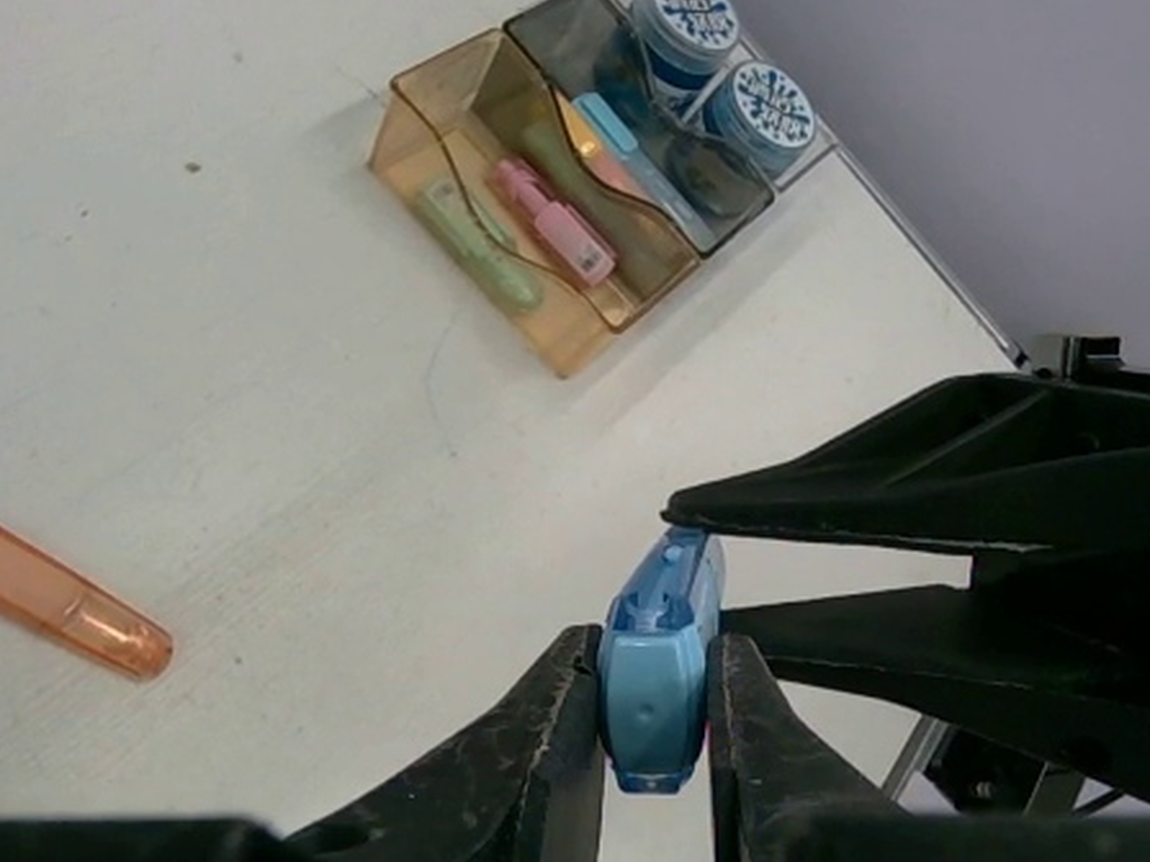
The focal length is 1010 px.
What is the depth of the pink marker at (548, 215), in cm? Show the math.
Physical size ≈ 8.4 cm
Opposite edges: (498, 165), (607, 274)
Apparent size = √((607 − 498)² + (274 − 165)²) = 154 px
Depth = focal length × physical size ÷ apparent size = 1010 × 8.4 ÷ 154 = 55.1 cm
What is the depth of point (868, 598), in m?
0.214
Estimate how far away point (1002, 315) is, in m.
0.812
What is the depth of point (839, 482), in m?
0.189
